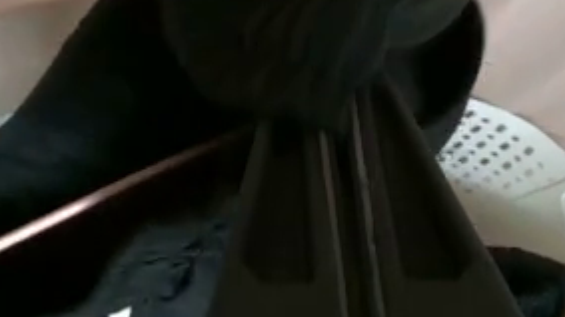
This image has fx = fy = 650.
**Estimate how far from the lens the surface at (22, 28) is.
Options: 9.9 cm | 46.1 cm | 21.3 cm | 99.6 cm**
99.6 cm

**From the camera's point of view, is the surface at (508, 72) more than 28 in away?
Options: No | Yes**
Yes

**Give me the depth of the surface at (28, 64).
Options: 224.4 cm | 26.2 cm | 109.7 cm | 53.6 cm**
109.7 cm

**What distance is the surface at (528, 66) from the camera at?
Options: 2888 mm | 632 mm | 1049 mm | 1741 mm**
1049 mm

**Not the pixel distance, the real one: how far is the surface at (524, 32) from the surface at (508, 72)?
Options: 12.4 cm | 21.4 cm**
12.4 cm

